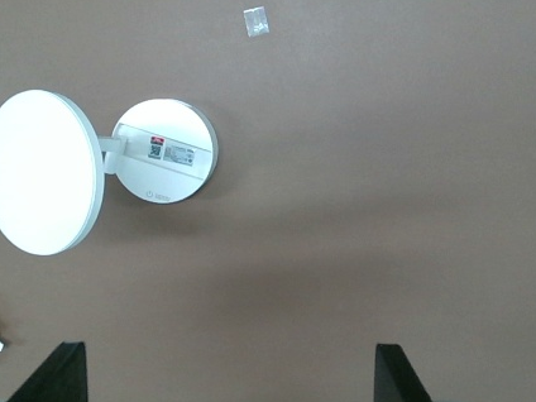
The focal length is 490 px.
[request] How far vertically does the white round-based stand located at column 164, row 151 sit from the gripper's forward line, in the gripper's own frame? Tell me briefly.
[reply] Target offset 0.049 metres up.
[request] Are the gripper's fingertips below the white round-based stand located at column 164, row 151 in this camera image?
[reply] Yes.
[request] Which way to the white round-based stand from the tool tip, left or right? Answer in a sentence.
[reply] I'm going with left.
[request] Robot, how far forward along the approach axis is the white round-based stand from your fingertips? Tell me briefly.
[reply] About 0.393 metres, forward only.
